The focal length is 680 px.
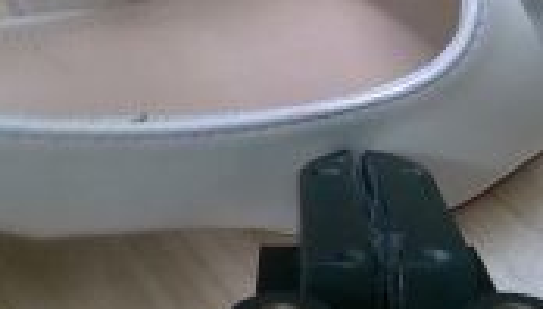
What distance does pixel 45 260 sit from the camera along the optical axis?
6.01 inches

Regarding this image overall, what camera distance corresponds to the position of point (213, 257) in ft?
0.457

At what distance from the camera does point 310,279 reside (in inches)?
2.99

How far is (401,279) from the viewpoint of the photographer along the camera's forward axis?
74 millimetres

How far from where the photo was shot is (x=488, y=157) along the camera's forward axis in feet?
0.363

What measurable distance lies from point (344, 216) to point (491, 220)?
0.046 metres

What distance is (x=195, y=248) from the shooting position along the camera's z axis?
142mm

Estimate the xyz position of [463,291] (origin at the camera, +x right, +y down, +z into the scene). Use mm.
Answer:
(21, 15, 74)

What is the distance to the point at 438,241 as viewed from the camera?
77mm

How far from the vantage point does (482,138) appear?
101 millimetres

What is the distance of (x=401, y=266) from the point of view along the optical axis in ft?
0.242

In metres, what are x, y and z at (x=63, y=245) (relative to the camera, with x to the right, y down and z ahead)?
(-0.046, 0.020, 0.153)

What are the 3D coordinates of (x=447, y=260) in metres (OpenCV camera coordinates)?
(0.020, 0.012, 0.074)
